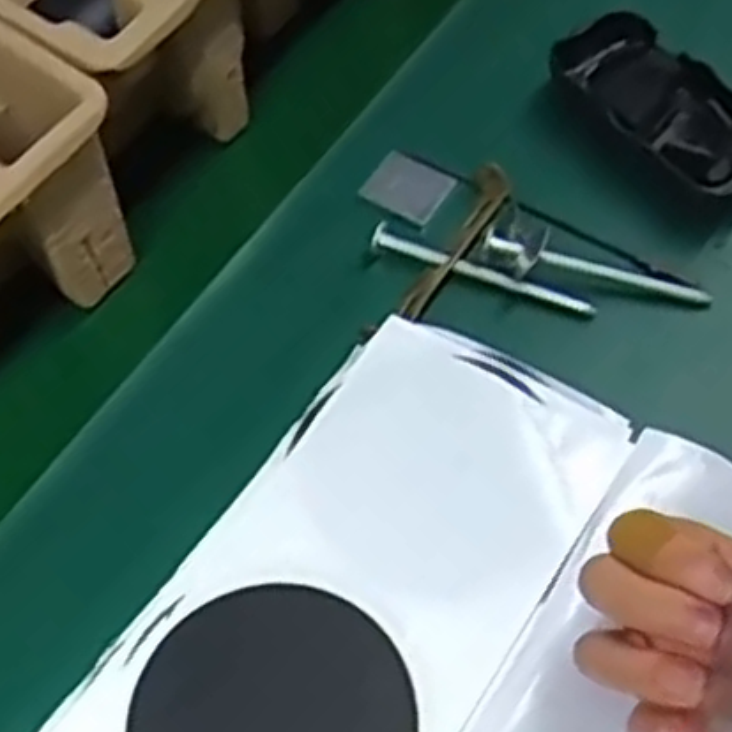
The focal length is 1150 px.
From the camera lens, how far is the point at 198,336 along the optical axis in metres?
0.492

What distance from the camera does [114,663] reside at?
1.340 ft

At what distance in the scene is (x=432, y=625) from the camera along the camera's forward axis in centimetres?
39.8

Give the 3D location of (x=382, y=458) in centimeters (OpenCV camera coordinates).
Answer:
(0.6, 3.4, 42.6)

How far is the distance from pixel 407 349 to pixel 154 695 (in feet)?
0.514

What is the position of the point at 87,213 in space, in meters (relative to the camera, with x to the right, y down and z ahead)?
(-0.111, -0.061, 0.465)

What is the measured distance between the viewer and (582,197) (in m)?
0.534

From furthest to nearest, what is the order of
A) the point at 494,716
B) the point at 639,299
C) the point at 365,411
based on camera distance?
the point at 639,299 > the point at 365,411 > the point at 494,716

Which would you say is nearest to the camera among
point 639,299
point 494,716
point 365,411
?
point 494,716

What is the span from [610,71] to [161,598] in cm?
30.2

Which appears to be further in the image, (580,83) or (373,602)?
(580,83)

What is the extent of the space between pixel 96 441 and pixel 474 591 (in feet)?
0.609

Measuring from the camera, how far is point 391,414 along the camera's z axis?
17.02 inches

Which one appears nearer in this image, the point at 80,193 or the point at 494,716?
the point at 494,716

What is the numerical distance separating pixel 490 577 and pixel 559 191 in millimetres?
215

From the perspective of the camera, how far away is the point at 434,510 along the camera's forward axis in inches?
16.36

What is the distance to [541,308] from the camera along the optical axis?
48.7 cm

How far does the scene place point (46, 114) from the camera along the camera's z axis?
47.1cm

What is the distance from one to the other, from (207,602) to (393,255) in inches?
6.75

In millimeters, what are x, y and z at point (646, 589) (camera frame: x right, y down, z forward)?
(80, 64, 327)

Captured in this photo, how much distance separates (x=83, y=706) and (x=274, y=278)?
0.635 feet

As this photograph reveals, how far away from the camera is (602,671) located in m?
0.335
